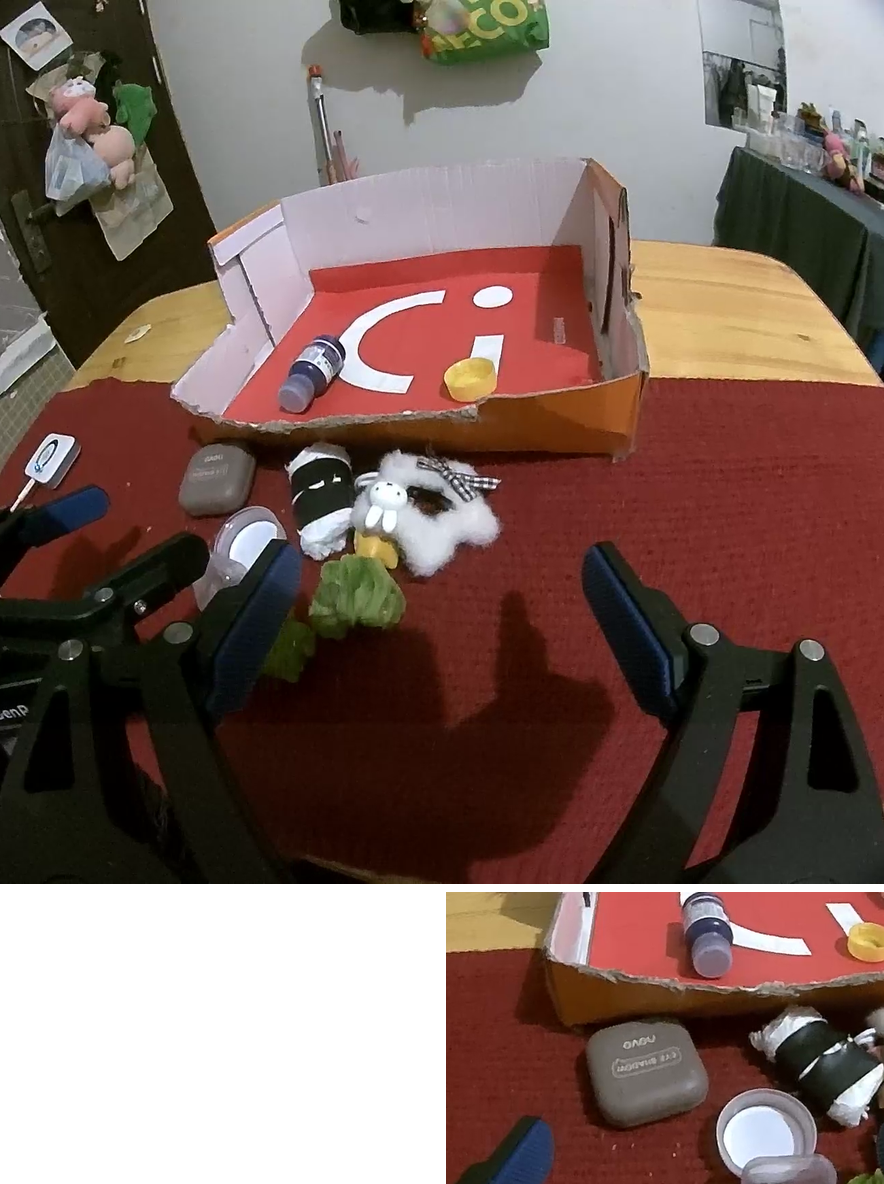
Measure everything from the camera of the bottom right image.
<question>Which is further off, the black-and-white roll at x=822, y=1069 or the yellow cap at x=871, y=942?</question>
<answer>The yellow cap.</answer>
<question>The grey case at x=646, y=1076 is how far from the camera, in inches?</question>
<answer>7 in.</answer>
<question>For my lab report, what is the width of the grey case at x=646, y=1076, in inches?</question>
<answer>2 in.</answer>
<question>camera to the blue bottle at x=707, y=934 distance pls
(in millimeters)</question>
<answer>221 mm.</answer>
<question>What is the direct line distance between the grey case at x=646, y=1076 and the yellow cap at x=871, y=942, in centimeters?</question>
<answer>18 cm.</answer>
